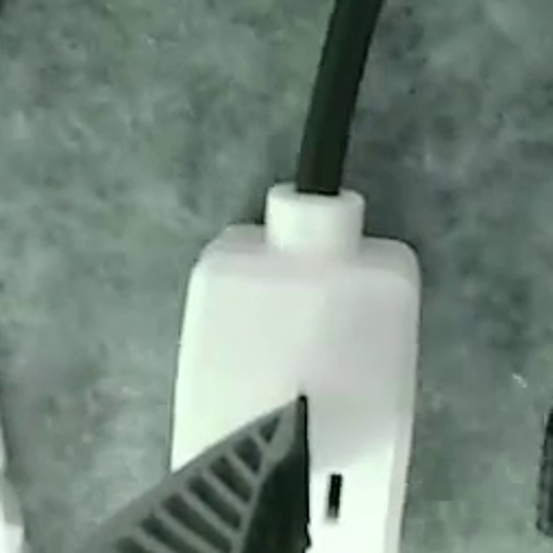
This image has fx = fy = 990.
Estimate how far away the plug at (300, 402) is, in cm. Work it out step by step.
Real size ≈ 3.1 cm
Opposite edges: (175, 390), (413, 414)
Apparent size = sqrt((413 - 175)^2 + (414 - 390)^2) = 239 px
Depth = focal length * real size / apparent size = 990 * 3.1 / 239 = 12.8 cm
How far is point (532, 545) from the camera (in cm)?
14.6
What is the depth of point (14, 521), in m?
0.138
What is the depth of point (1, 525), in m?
0.136
